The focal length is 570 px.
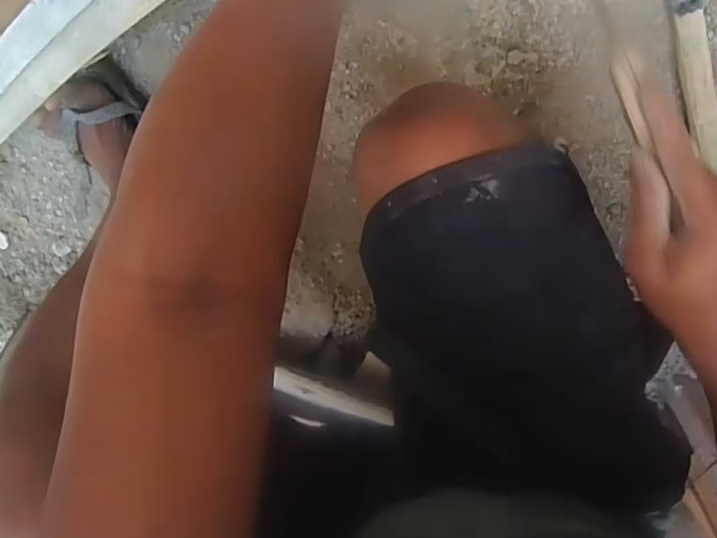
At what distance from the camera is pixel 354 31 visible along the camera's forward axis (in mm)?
509

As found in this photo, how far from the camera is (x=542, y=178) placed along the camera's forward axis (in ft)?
1.033

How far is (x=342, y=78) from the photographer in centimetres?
55.4

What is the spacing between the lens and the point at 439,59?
0.511 metres
